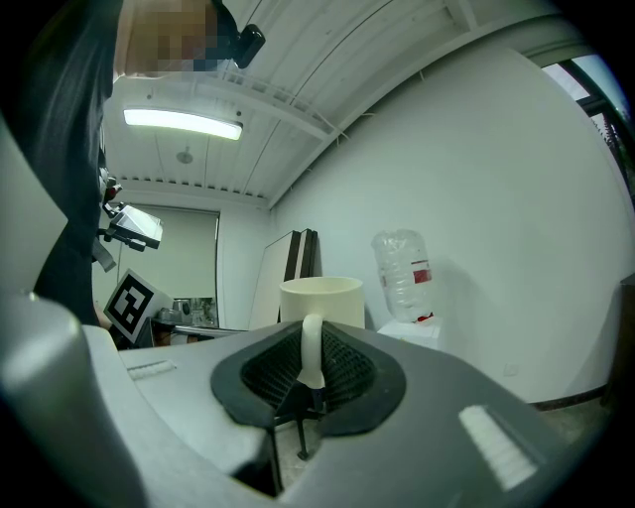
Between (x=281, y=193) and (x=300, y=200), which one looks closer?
(x=300, y=200)

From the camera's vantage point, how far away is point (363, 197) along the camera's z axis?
1.310m

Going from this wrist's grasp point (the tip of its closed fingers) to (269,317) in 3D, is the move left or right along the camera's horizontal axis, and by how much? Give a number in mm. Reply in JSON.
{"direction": "left", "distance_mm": 486}

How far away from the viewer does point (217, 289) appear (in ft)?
6.461

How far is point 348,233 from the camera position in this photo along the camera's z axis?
1.421m

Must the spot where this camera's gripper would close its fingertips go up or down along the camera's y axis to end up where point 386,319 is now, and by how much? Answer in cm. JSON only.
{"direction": "down", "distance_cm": 50.7}

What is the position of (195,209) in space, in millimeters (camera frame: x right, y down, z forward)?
(-2111, -680, 2149)

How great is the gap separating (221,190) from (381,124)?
2605 mm

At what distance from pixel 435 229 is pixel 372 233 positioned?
1.618 feet

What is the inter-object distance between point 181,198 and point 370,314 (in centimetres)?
307.2

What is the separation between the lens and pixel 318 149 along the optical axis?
5.385ft

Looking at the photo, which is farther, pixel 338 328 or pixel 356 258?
pixel 356 258

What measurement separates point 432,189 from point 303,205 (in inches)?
63.55

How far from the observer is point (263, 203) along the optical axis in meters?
2.825

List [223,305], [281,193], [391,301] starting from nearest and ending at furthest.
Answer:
[391,301] < [223,305] < [281,193]

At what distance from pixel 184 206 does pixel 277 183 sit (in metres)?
1.683

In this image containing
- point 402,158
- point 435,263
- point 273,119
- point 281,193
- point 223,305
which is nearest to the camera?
point 435,263

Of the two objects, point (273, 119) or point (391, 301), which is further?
point (273, 119)

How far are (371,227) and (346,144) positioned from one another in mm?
1074

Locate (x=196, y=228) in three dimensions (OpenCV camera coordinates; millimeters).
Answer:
(-2010, -336, 2101)

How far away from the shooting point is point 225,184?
2207 mm

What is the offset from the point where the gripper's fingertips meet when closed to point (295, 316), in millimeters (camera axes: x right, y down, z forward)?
(-11, 3, 10)

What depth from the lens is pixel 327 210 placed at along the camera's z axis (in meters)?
1.684

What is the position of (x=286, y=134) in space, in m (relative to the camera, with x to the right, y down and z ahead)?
(-0.376, -1.407, 1.556)

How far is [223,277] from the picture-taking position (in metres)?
2.066

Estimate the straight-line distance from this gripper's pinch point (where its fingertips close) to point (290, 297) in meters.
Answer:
0.023

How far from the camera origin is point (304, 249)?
1600 mm
